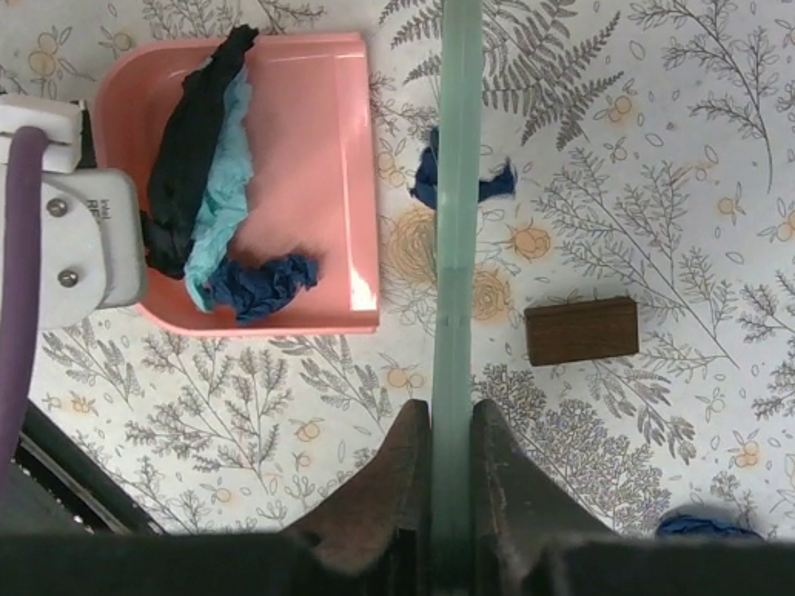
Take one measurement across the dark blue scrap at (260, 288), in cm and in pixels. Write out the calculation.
Real span ≈ 5.3 cm
Edges: (212, 292), (315, 285)
Span in the image = √((315 − 212)² + (292 − 285)²) = 103 px
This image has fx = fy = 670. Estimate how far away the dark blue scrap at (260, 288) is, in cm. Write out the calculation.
Depth = focal length × real span ÷ span in the image = 670 × 5.3 ÷ 103 = 34.5 cm
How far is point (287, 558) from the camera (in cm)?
3.4
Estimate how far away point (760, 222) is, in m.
0.360
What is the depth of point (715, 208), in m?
0.357
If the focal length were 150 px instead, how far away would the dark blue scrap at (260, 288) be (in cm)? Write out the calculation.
Depth = focal length × real span ÷ span in the image = 150 × 5.3 ÷ 103 = 7.7 cm
